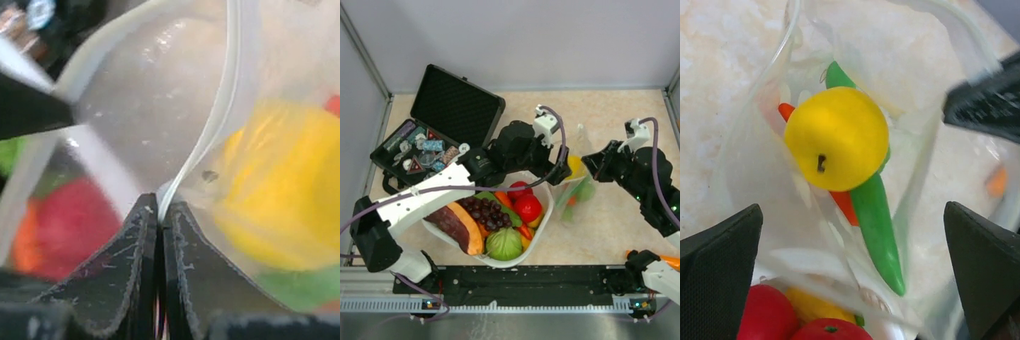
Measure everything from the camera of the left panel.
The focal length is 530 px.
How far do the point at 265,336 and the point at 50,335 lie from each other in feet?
0.044

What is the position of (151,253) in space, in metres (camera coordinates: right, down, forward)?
(-0.004, 0.016, 0.105)

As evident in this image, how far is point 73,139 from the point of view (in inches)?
13.38

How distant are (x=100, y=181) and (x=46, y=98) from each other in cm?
10.2

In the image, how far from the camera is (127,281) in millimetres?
87

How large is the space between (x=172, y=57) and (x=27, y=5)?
214mm

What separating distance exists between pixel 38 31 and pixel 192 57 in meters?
0.193

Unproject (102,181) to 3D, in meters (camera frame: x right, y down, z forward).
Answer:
(-0.040, 0.006, 0.317)

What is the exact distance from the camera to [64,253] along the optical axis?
1.104ft

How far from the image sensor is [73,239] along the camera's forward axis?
33.6cm

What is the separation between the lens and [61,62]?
0.525 metres

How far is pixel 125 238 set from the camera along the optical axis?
109mm

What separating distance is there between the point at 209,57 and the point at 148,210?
0.319 meters

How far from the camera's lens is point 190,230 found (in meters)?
0.115

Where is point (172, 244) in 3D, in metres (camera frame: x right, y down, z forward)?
(0.000, 0.015, 0.108)

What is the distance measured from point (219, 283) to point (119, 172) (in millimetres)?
232

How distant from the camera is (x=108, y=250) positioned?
0.340 feet

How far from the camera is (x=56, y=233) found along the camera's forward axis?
0.344 metres
